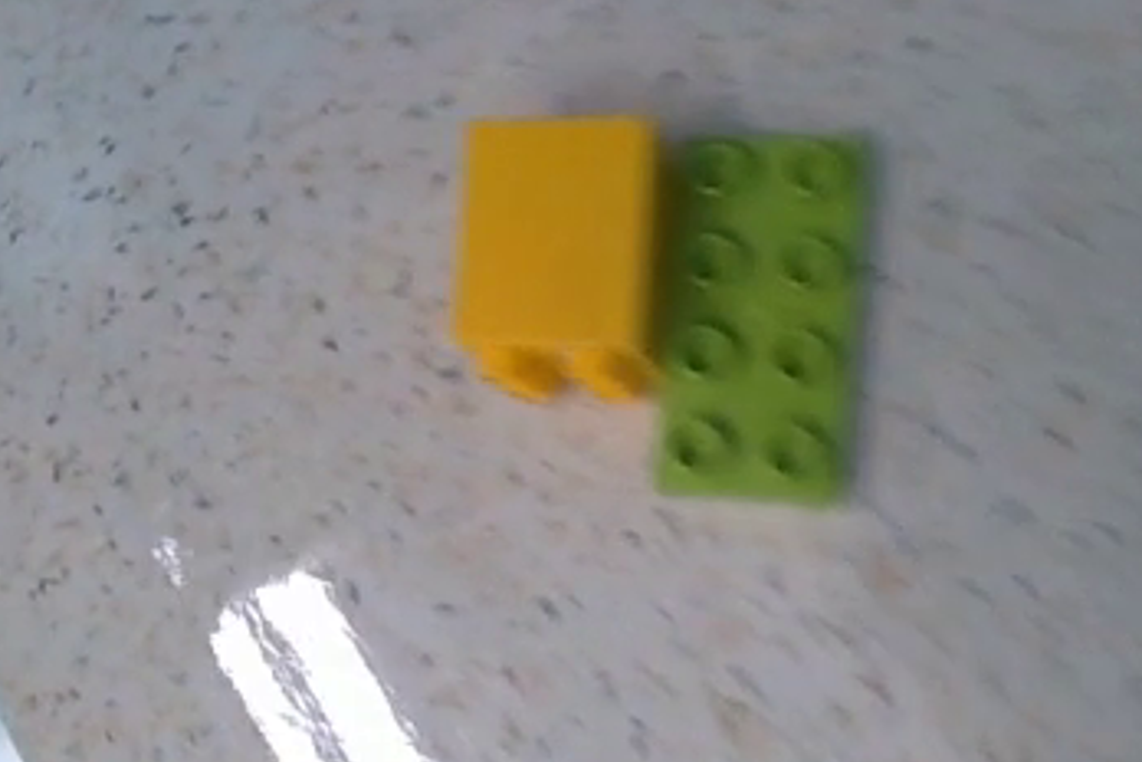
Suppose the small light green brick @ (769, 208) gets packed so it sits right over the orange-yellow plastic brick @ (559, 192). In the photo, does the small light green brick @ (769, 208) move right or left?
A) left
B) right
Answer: A)
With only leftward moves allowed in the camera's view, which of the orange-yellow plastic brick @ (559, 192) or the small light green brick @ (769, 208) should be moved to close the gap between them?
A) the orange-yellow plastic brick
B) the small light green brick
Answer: B)
